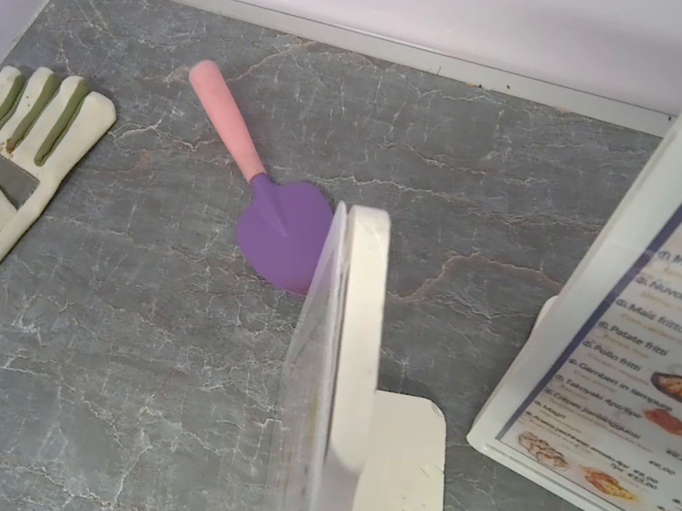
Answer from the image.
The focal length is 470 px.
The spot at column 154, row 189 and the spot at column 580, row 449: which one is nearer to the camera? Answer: spot at column 580, row 449
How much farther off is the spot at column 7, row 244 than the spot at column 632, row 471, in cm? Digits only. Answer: 14.8
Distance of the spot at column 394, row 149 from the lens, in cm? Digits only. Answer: 37.7
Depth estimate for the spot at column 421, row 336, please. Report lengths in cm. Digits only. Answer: 31.5
